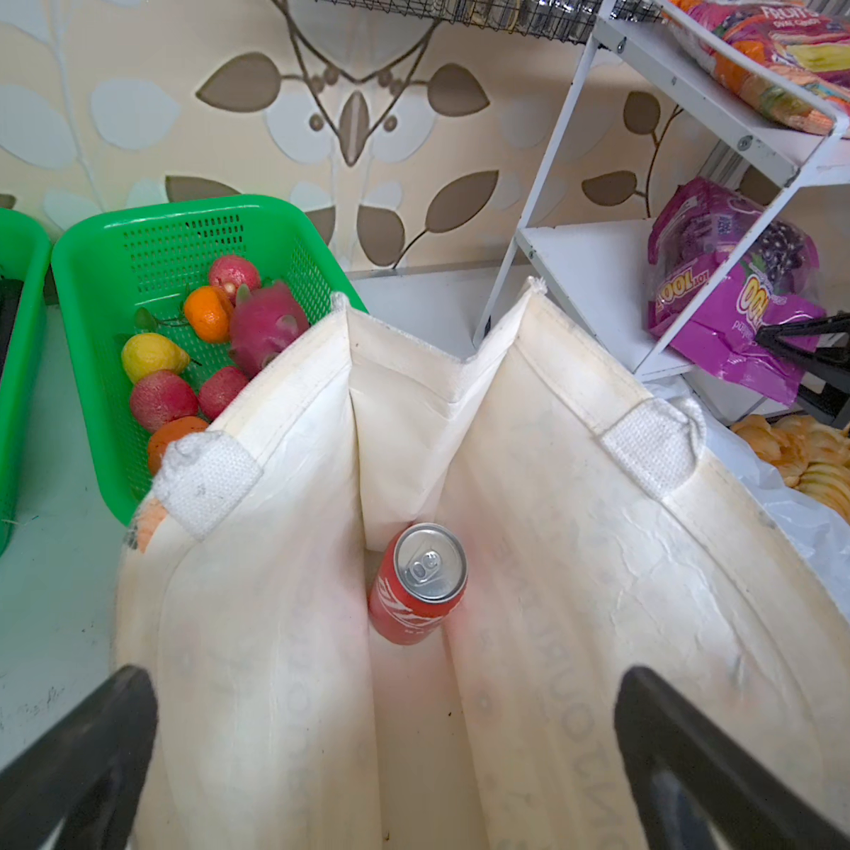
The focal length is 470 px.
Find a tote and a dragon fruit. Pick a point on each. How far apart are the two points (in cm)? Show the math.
Tote: pixel (334, 739), depth ≈ 31.3 cm
Dragon fruit: pixel (268, 323), depth ≈ 46.4 cm
Difference across the image ≈ 29.8 cm
Depth difference = 46.4 − 31.3 = 15.1 cm
Total distance = √(difference across the image² + depth difference²) = √(29.8² + 15.1²) = 33.4 cm
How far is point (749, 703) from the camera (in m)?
0.204
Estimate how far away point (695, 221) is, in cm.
41.0
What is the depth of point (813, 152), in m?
0.255
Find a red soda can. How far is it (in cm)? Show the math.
Position in the image: (423, 568)
Opposite edges: (380, 570), (459, 600)
Size in the image = √((459 − 380)² + (600 − 570)²) = 85 px
True size ≈ 5.8 cm
Distance from the camera = focal length × true size ÷ size in the image = 470 × 5.8 ÷ 85 = 32.1 cm
